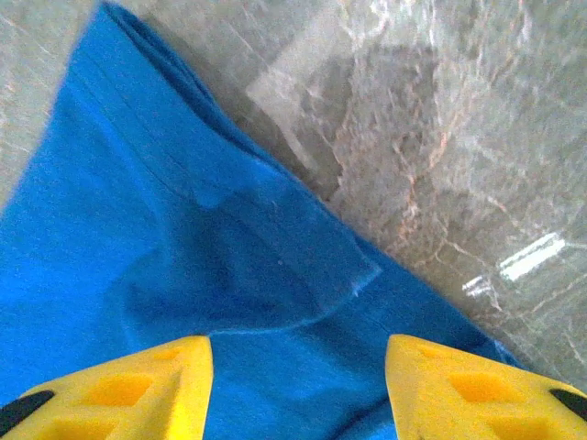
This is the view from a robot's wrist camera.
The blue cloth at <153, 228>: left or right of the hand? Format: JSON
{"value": "left"}
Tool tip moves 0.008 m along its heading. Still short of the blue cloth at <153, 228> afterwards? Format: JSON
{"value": true}
